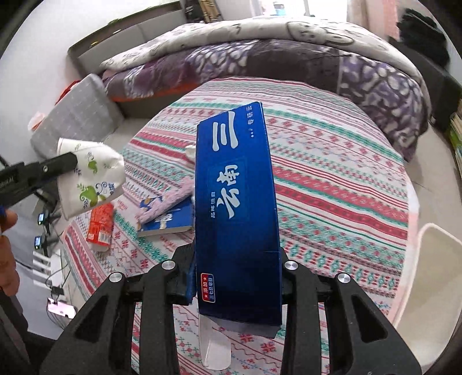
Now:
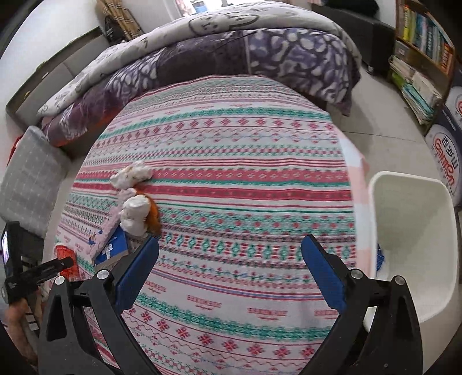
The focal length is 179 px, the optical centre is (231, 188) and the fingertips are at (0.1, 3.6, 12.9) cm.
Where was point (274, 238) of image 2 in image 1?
[343, 255]
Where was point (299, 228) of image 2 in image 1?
[364, 252]
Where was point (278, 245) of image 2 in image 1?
[345, 261]
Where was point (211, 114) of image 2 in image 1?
[305, 121]
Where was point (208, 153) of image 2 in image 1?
[298, 157]
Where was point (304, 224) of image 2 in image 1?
[369, 249]
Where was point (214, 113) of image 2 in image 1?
[308, 121]
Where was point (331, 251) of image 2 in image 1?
[381, 279]
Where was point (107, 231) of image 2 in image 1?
[172, 201]
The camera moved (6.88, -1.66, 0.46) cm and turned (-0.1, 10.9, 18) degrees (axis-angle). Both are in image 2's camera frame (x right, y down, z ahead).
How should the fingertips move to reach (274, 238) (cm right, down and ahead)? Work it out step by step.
Same point in image 1: (343, 255)
Lens distortion: too large to triangulate
Depth by eye ≈ 18.8 cm
Right of the camera ≈ 4.8 cm
Down from the camera ≈ 5.6 cm
From the fingertips = (right, down, depth) − fingertips = (4.8, 5.6, 18.8) − (0.1, 3.6, 12.9) = (4.7, 2.0, 5.9) cm
If I closed now, would that point be between the fingertips? no
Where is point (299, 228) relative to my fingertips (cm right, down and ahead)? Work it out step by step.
Same point in image 1: (364, 252)
Lens distortion: too large to triangulate
Depth by eye ≈ 18.5 cm
Right of the camera ≈ 7.5 cm
Down from the camera ≈ 4.5 cm
From the fingertips = (right, down, depth) − fingertips = (7.5, 4.5, 18.5) − (0.1, 3.6, 12.9) = (7.4, 0.9, 5.6) cm
If I closed now, would that point be between the fingertips? no
